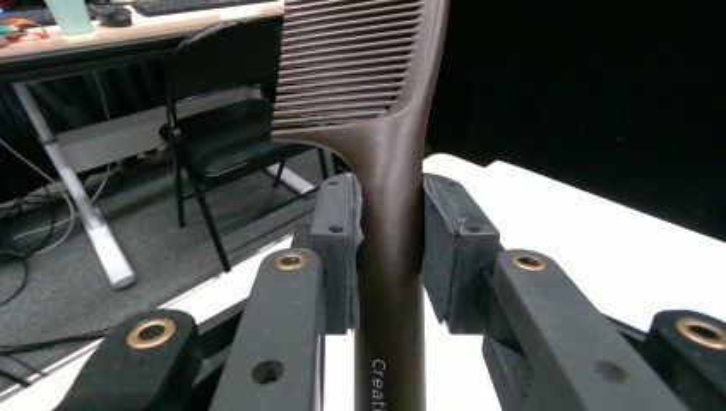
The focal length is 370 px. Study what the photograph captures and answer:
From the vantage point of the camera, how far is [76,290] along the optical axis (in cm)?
121.1

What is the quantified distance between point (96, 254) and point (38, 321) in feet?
0.936

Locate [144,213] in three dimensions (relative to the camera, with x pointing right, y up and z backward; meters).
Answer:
(-0.912, -0.031, -1.542)

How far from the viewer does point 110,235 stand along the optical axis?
1.362 m

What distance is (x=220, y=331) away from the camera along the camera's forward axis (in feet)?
0.230

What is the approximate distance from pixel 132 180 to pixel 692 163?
203.0 centimetres

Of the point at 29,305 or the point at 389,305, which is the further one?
the point at 29,305

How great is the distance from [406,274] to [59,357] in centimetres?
133.8

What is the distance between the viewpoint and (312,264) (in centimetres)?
7.3

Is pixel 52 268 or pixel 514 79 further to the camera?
pixel 52 268

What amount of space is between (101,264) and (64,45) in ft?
2.679

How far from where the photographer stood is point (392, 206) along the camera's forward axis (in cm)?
9.8

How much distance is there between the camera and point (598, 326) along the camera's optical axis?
0.187 ft

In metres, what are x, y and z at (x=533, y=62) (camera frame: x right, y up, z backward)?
(0.450, 0.379, -0.977)

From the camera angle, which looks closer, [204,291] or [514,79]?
[204,291]

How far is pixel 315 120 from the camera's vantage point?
10.5 cm

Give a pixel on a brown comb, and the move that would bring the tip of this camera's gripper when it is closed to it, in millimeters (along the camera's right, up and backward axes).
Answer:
(389, 172), offset (-3, 16, 15)

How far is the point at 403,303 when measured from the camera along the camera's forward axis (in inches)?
3.88
